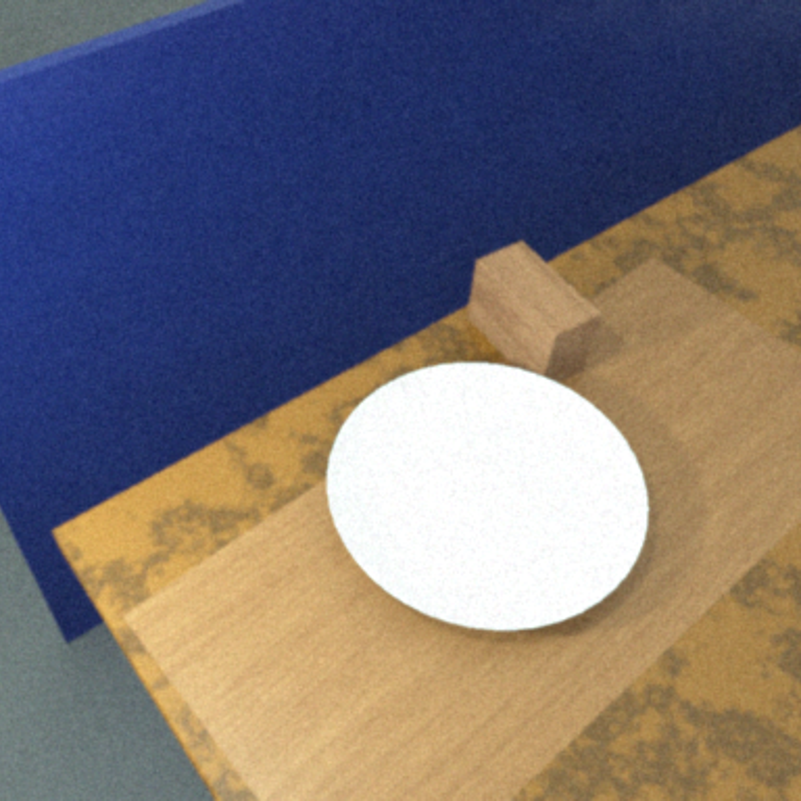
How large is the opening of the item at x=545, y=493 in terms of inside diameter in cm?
26 cm.

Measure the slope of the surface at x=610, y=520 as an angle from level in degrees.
21°.

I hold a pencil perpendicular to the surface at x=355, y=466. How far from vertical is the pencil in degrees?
24°.

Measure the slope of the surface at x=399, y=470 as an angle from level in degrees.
1°.

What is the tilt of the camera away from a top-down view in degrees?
40°.

